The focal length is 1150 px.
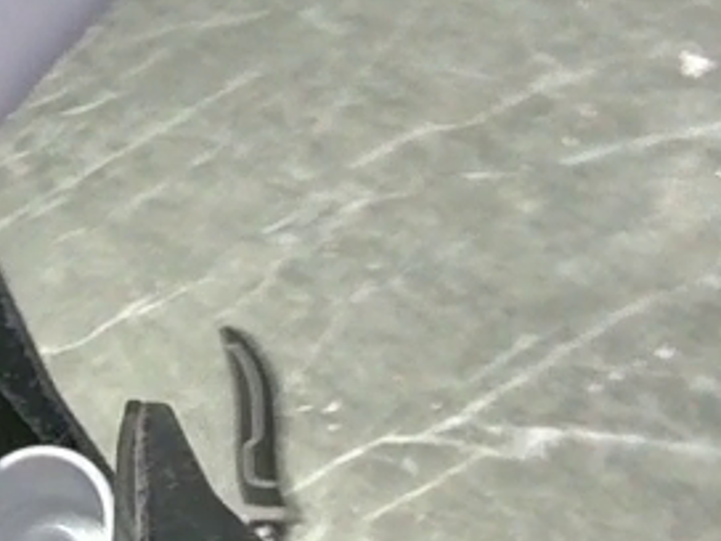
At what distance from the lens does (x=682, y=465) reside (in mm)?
483

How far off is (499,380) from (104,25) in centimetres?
35.1

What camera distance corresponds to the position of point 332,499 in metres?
0.527

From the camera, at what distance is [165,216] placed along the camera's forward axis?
0.631 meters

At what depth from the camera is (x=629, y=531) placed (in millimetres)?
479

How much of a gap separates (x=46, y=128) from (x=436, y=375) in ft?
1.009

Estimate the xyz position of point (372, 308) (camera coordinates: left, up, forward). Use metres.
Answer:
(-0.003, -0.018, 0.559)

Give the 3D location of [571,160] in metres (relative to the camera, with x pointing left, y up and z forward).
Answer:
(-0.092, 0.050, 0.556)

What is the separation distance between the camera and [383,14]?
63.1 centimetres

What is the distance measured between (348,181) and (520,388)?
143 millimetres

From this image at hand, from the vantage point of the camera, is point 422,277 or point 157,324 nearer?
point 422,277

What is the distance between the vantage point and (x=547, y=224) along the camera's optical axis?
54.6 cm

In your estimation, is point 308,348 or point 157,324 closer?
point 308,348

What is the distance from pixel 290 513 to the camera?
1.741 feet

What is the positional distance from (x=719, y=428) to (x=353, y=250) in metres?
0.183

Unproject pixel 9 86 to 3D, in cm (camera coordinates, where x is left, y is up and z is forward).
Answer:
(22.8, 12.1, 72.1)

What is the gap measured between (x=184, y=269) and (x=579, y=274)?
0.664ft

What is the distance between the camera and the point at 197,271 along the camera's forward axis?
0.606 meters

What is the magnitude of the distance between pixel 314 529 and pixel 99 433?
0.437ft

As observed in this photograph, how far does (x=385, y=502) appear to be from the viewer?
20.41 inches
